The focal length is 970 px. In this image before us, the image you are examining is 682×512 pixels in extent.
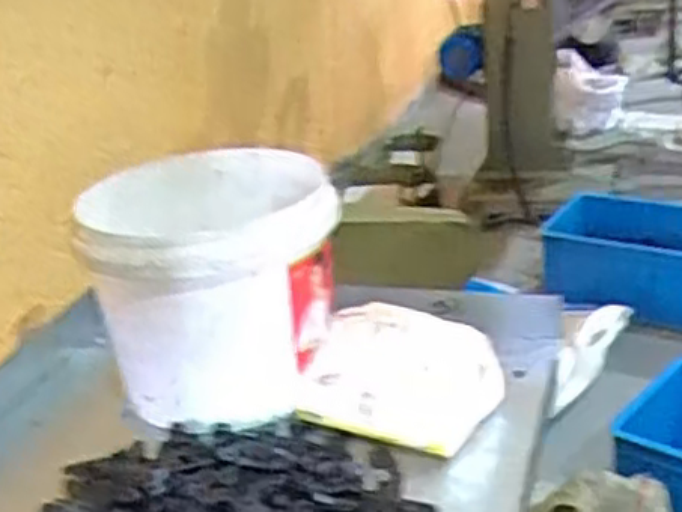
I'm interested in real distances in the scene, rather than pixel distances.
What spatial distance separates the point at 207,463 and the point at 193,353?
7.8 cm

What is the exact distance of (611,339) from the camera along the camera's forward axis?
2181mm

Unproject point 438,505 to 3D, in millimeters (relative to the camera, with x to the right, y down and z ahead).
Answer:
(59, 150, 586)

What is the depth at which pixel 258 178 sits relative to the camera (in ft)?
2.542

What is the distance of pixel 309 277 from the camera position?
677mm

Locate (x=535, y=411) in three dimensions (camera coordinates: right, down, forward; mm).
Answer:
(139, 112, 698)

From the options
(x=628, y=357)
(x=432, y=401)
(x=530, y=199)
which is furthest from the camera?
(x=530, y=199)

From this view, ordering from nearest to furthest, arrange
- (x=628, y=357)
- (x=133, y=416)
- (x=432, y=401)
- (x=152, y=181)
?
1. (x=432, y=401)
2. (x=133, y=416)
3. (x=152, y=181)
4. (x=628, y=357)

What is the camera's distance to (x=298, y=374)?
0.680 meters

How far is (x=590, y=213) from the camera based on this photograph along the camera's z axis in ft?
8.443

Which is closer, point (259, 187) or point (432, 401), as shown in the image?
point (432, 401)

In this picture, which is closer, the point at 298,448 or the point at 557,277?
the point at 298,448

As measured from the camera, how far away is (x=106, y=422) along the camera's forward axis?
2.328 ft

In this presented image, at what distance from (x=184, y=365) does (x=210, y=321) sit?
1.77 inches

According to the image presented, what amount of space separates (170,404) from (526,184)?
2.287 meters

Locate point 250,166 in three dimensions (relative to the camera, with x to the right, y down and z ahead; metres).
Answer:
(-0.072, -0.072, 0.776)

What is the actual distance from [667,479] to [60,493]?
1.145 m

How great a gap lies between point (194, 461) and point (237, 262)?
0.131 metres

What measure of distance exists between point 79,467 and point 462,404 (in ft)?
0.861

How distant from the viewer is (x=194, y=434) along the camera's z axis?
2.241ft

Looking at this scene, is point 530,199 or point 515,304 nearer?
point 515,304

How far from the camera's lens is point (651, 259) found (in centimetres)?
238.6

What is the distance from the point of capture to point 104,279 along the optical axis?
2.117 ft
